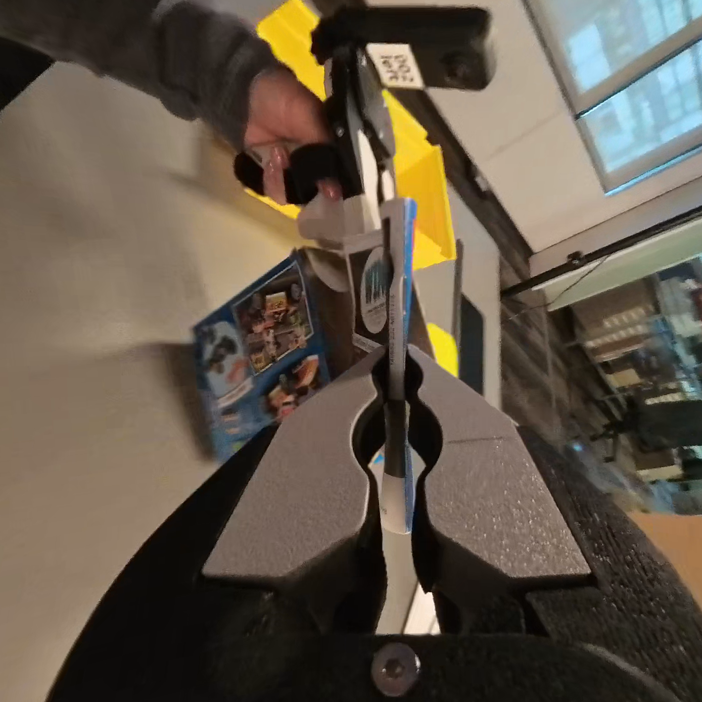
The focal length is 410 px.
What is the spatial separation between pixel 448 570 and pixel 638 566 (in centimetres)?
3.1

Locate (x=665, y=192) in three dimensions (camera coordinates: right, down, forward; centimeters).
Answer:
(247.7, -122.0, 301.7)

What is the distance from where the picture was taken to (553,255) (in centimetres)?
353.9

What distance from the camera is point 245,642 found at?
52 mm

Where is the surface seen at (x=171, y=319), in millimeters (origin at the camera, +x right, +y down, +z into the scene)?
(-152, -23, 384)

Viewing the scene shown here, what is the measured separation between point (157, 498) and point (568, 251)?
3.85 metres

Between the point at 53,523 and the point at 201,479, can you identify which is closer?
the point at 53,523

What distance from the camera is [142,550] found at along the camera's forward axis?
0.235ft

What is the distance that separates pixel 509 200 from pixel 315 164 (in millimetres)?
3545

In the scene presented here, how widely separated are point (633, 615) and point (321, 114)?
30.2cm

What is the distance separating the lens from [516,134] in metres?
2.94

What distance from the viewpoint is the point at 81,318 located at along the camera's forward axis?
1.105 feet

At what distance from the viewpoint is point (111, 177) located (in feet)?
1.29

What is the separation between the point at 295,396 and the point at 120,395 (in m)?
0.15

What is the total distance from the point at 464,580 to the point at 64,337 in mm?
345

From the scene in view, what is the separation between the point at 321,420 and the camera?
99 mm

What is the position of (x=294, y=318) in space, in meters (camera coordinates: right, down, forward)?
(-0.034, -0.018, 0.275)

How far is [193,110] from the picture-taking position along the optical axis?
0.33 metres

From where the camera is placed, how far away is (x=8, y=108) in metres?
0.36
